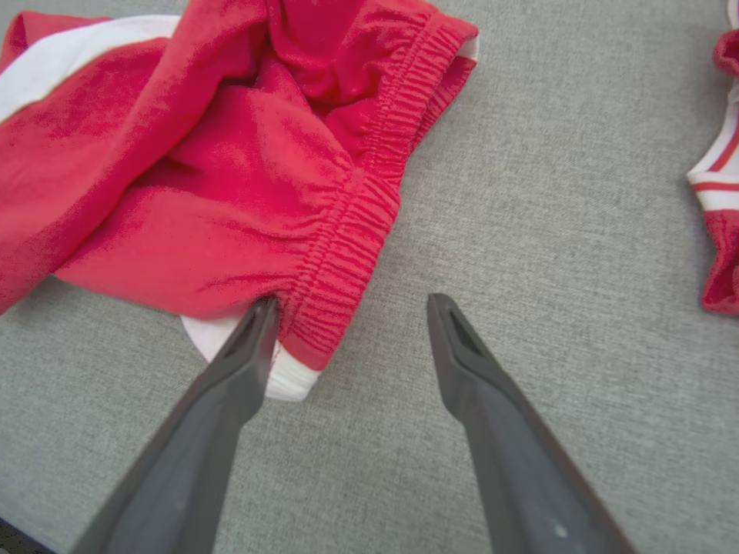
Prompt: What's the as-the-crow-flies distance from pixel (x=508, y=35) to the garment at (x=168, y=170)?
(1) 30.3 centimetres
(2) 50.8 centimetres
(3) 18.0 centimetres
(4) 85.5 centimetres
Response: (3) 18.0 centimetres

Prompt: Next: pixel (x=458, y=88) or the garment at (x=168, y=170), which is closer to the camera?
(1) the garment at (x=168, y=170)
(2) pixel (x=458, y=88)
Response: (1) the garment at (x=168, y=170)

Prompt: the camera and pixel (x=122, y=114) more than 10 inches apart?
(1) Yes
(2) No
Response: (2) No

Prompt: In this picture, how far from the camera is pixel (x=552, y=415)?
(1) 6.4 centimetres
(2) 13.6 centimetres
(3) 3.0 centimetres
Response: (2) 13.6 centimetres

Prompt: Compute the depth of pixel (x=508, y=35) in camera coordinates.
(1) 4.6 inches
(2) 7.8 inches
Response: (2) 7.8 inches

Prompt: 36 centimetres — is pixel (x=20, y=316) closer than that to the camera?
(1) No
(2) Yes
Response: (2) Yes

